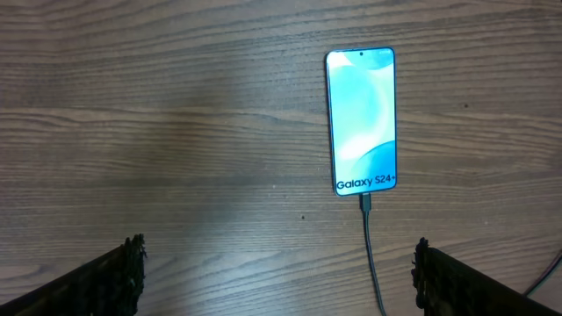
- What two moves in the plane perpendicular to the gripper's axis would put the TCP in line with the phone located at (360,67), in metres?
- right by 0.083 m, up by 0.027 m
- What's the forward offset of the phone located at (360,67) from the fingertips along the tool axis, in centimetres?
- 23.9 cm
